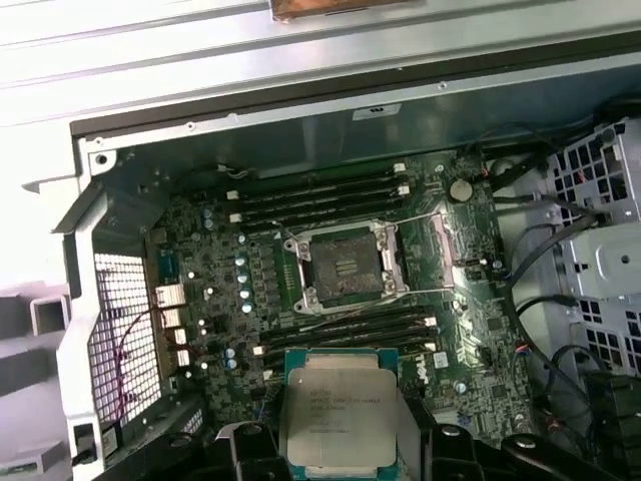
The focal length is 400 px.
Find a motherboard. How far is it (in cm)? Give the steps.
Location: (377, 253)
Opposite edges: (164, 329), (500, 295)
Apparent span = √((500 - 164)² + (329 - 295)²) = 338 px
Physical span ≈ 29.5 cm
Depth = focal length × physical span / apparent span = 400 × 29.5 / 338 = 34.9 cm
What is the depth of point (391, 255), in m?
0.350
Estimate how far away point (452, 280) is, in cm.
35.6
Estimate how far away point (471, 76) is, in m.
0.213
